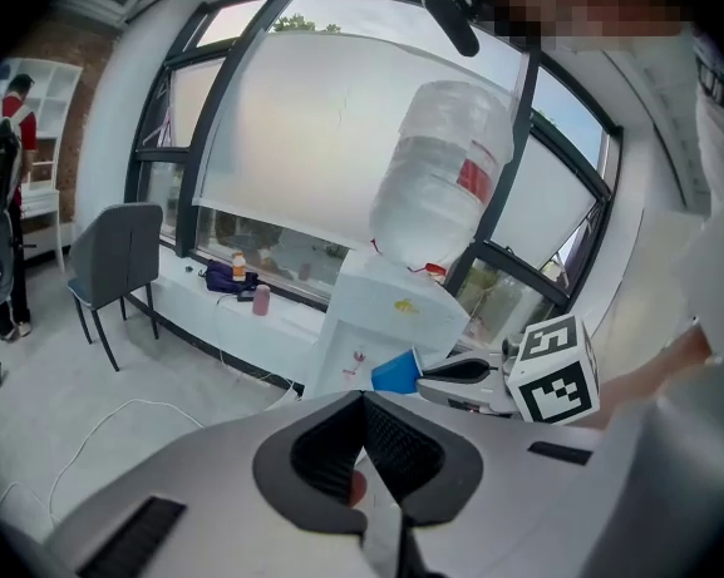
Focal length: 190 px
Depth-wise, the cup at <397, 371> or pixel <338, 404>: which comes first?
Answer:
pixel <338, 404>
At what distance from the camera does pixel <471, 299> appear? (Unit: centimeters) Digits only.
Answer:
115.9
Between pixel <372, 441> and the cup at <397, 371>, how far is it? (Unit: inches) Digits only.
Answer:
6.5
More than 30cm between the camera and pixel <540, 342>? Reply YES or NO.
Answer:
NO
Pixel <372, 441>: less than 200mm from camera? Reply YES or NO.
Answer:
YES
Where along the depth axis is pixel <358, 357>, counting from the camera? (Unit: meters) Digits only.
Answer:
0.385
